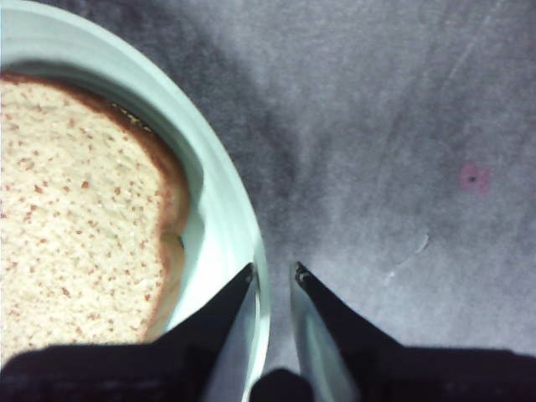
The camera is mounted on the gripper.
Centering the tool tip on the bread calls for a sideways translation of 6.5 cm left.
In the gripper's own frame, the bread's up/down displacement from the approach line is 2.4 cm up.
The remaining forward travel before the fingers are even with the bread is 1.3 cm.
